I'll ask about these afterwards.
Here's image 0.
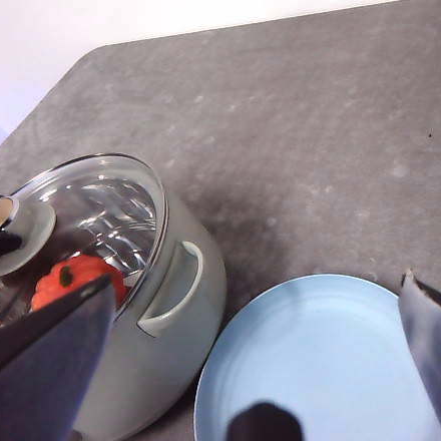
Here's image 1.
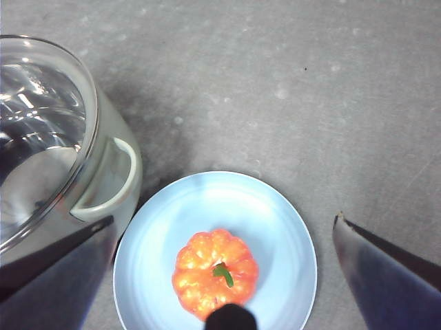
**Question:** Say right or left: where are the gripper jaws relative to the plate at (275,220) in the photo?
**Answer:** left

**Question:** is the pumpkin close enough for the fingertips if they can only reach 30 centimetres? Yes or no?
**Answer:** Yes.

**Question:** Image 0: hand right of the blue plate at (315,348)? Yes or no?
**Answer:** No.

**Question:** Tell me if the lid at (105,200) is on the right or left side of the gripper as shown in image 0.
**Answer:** left

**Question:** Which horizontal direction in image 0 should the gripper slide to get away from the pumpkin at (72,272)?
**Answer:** right

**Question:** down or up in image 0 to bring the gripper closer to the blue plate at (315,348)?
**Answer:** down

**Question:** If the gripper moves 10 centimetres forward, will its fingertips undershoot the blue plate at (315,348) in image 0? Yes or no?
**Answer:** Yes.

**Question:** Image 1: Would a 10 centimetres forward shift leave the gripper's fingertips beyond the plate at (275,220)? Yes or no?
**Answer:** No.

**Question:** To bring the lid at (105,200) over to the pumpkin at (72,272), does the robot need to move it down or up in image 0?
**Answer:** down

